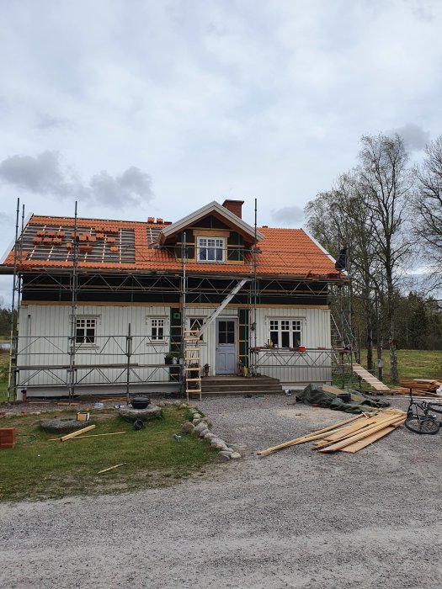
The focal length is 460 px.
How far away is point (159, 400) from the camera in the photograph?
1561 centimetres

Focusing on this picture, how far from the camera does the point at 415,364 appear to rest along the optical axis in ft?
112

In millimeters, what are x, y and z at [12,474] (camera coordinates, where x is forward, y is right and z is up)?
(7668, -3513, -3038)

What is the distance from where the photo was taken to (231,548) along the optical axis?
16.6 ft

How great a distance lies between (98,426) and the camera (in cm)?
1148

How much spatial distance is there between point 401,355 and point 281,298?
27.6 meters

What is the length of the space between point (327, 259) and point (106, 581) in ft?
58.8

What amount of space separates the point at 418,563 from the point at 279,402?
10623mm

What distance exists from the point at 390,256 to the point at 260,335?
33.7 feet

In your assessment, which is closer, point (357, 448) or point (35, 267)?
point (357, 448)

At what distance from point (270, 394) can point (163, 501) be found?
10958mm

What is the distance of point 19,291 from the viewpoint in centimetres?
1639

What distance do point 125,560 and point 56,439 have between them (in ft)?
20.0

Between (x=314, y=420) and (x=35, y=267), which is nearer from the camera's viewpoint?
(x=314, y=420)

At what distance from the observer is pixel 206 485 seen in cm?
727

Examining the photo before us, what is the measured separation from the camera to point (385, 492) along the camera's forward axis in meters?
6.98

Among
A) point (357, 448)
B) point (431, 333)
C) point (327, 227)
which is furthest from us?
point (431, 333)

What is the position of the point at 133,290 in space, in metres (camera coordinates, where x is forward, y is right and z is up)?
(17.53, -3.37, 0.15)

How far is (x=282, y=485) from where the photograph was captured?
730cm

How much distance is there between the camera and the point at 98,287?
17281 mm

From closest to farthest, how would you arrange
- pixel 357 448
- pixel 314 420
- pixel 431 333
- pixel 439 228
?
pixel 357 448 → pixel 314 420 → pixel 439 228 → pixel 431 333

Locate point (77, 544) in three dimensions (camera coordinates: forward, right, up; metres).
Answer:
(5.15, -1.62, -2.83)

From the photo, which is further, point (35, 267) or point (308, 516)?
point (35, 267)
